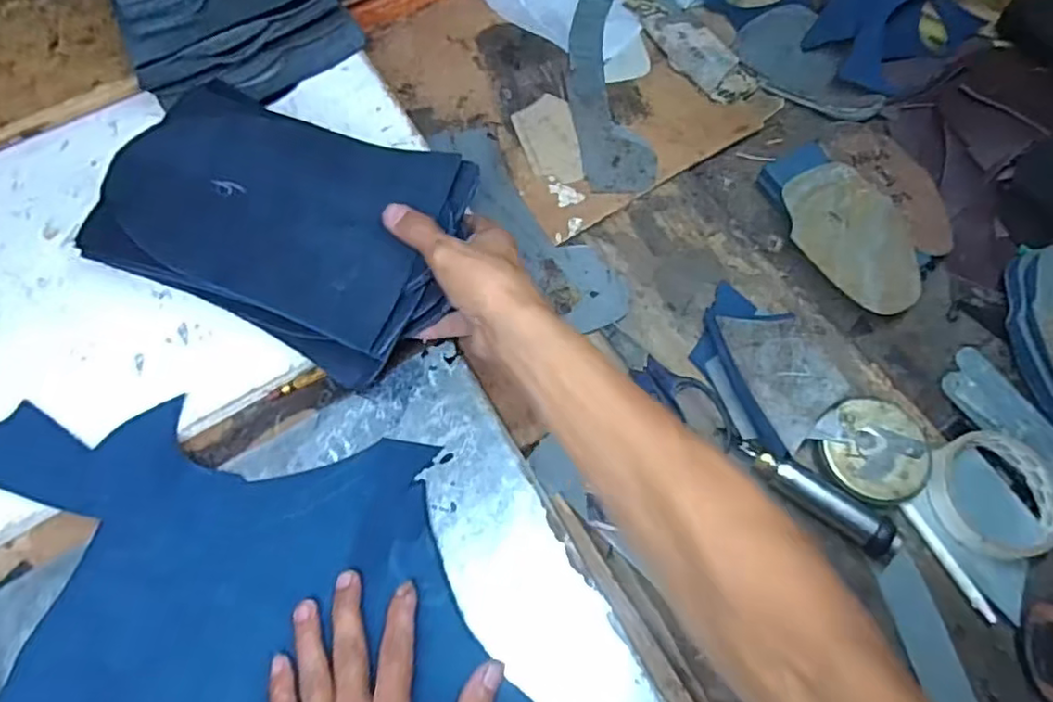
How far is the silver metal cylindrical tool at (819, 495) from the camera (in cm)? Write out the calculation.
Edge pixels: (740, 440), (896, 552)
Actual span across the view ≈ 13.8 cm
Span in the image = sqrt((896 - 740)^2 + (552 - 440)^2) = 192 px
Focal length ≈ 640 px
Distance = focal length * actual span / span in the image = 640 * 13.8 / 192 = 46.0 cm
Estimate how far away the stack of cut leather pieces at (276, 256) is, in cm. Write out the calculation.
Edge pixels: (120, 147), (449, 312)
Actual span across the view ≈ 27.8 cm
Span in the image = sqrt((449 - 120)^2 + (312 - 147)^2) = 368 px
Distance = focal length * actual span / span in the image = 640 * 27.8 / 368 = 48.3 cm
